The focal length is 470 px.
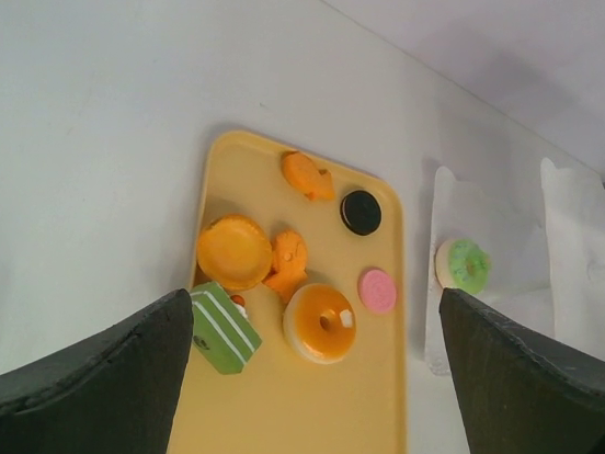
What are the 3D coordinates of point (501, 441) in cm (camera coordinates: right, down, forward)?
(4.3, 4.6, 9.8)

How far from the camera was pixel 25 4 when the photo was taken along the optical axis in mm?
380

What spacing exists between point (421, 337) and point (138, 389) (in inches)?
16.80

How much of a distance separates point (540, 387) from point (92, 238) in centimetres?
33.6

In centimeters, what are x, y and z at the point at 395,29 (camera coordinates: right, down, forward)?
(11.7, -24.8, 59.3)

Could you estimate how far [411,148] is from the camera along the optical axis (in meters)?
0.572

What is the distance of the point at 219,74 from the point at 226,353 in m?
0.264

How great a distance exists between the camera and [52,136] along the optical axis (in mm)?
360

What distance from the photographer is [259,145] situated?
450 millimetres

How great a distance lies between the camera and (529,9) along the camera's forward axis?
539 mm

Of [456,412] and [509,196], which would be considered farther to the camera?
[509,196]

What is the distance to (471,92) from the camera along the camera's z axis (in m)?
0.680

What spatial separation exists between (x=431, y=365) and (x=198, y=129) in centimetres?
33.0

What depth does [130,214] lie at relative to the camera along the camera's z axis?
0.373 m

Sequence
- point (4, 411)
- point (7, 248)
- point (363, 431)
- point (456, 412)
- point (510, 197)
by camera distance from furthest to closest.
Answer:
point (510, 197)
point (456, 412)
point (363, 431)
point (7, 248)
point (4, 411)

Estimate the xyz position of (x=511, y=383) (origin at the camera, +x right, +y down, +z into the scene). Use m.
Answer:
(0.043, 0.032, 0.093)

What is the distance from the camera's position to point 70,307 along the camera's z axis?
1.086 feet

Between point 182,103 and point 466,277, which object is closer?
point 182,103

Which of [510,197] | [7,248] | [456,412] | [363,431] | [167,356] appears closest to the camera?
[167,356]

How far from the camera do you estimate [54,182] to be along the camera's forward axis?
0.351m

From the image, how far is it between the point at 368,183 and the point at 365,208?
36 mm

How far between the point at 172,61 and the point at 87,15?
2.94 inches
